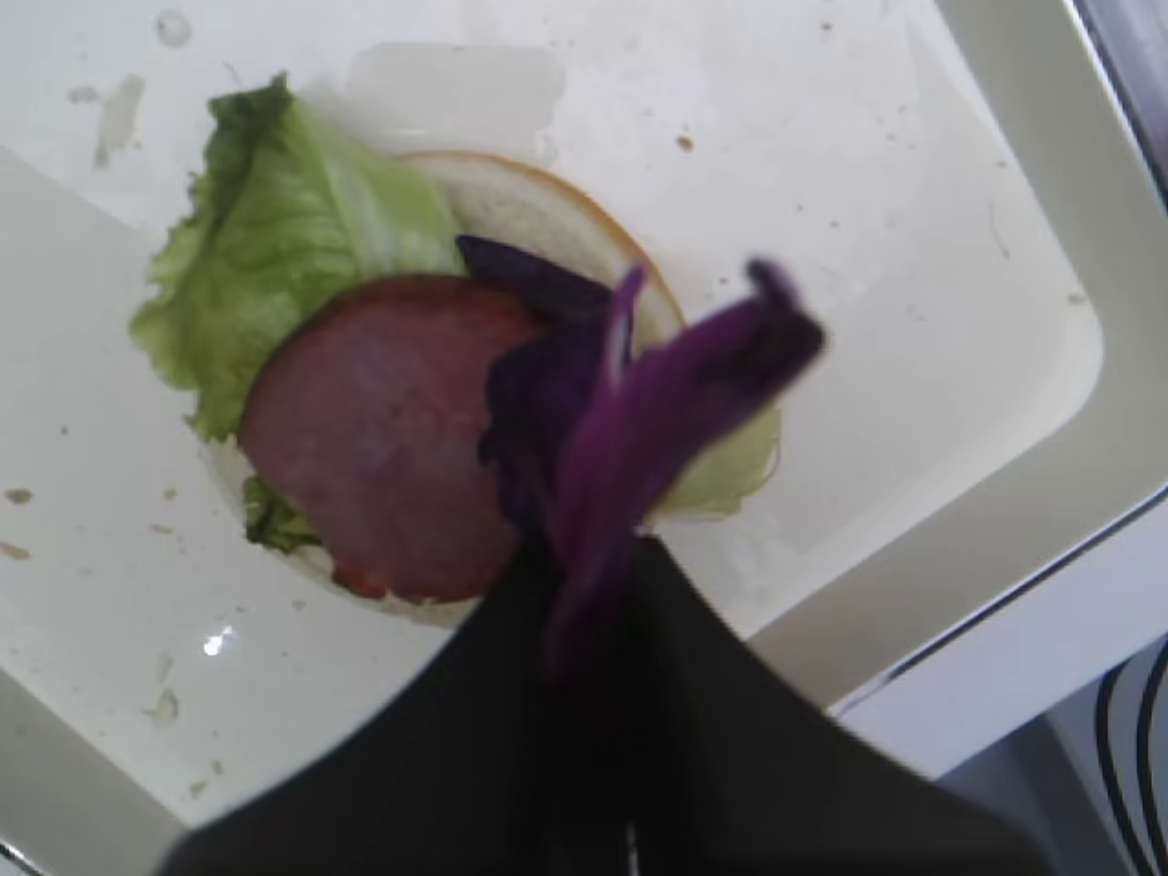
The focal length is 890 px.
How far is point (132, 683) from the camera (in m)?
0.20
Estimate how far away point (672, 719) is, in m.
0.07
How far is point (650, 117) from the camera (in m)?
0.17
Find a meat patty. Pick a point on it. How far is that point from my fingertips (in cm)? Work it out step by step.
Where the fingertips would meet: at (593, 601), depth ≈ 12.1 cm
Meat patty: at (367, 418), depth ≈ 14.5 cm
Forward = object depth - fingertip depth = 14.5 - 12.1 = 2.4 cm
Right of the fingertips ≈ -3.6 cm
Down from the fingertips ≈ -2.4 cm
Distance = √(forward² + right² + down²) = √(2.4² + (-3.6)² + (-2.4)²) = 4.9 cm
